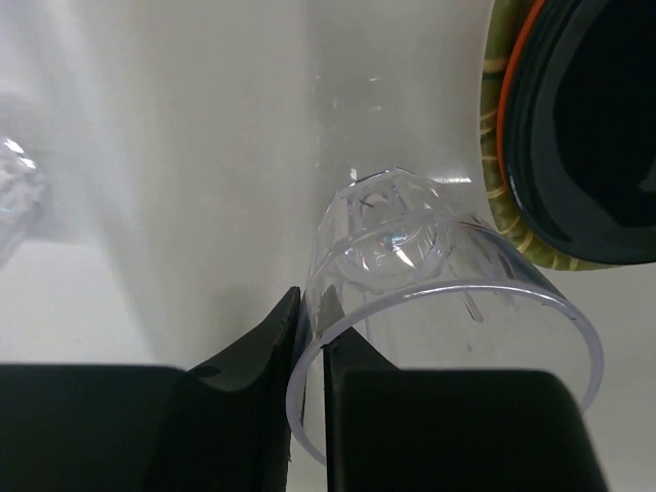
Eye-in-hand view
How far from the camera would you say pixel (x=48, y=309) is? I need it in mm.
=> Estimated at 265 millimetres.
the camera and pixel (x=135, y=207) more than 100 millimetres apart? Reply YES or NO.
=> YES
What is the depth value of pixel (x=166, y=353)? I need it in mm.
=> 293 millimetres.
